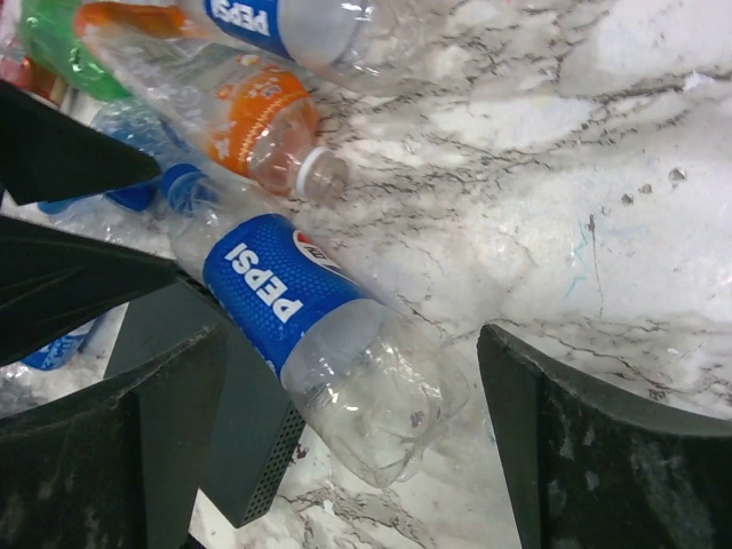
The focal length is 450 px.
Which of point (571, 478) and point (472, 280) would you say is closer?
point (571, 478)

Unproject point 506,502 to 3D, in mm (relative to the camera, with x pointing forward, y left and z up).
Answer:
(198, -61, -100)

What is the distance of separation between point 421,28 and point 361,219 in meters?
0.10

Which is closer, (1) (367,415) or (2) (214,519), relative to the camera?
(1) (367,415)

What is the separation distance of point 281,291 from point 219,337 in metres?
0.06

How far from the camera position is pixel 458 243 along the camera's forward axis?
0.22 metres

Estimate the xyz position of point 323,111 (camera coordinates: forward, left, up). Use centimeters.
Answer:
(27.0, 2.8, 10.0)

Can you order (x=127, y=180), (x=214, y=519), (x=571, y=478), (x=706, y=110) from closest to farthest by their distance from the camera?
1. (x=571, y=478)
2. (x=706, y=110)
3. (x=127, y=180)
4. (x=214, y=519)

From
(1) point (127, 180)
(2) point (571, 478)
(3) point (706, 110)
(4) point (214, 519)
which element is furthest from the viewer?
(4) point (214, 519)

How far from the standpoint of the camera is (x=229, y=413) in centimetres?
25.6

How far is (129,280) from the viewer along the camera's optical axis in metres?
0.19

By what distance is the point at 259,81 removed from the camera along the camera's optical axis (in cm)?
24.2

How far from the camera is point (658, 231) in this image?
0.578 feet

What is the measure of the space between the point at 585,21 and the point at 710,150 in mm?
79

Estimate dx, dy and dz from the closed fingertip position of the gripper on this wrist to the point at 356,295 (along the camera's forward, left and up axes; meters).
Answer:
(0.056, 0.000, 0.011)

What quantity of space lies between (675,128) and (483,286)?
0.10 m

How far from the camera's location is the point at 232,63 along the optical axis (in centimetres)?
26.0

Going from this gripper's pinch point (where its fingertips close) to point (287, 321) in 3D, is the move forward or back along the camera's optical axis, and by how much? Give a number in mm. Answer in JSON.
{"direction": "forward", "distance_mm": 48}

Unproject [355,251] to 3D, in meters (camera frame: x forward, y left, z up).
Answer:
(0.250, 0.008, 0.015)

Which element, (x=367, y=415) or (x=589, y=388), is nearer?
(x=589, y=388)

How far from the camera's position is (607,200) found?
18.7 cm

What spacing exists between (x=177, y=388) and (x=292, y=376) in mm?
84

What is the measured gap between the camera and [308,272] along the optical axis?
20.8 cm

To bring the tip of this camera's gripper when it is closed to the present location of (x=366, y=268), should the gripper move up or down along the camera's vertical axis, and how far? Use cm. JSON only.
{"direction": "up", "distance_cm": 2.5}

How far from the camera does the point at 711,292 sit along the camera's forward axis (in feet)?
0.54

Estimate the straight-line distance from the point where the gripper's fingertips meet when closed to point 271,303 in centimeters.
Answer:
6.6

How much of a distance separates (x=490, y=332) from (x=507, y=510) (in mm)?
107
